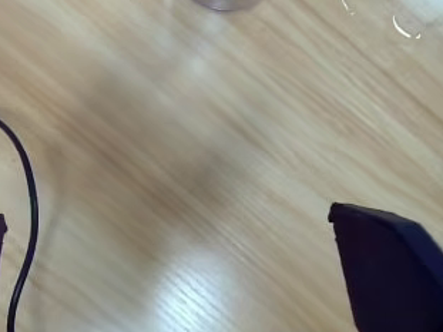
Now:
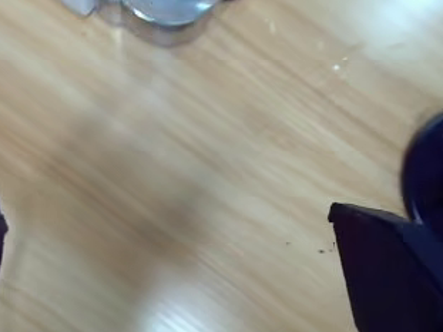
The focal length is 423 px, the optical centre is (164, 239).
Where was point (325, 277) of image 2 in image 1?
hidden
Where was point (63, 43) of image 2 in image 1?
[108, 2]
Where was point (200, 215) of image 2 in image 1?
[243, 202]
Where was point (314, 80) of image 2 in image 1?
[382, 59]
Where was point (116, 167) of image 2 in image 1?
[157, 144]
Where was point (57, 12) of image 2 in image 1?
out of view
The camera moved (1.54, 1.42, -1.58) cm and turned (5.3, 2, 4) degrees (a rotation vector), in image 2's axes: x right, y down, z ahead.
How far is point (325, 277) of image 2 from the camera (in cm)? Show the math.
Same point in image 1: hidden, so can't triangulate
Depth ≈ 28.0 cm
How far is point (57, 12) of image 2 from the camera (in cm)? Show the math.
Same point in image 1: out of view, so can't triangulate
Depth ≈ 27.8 cm
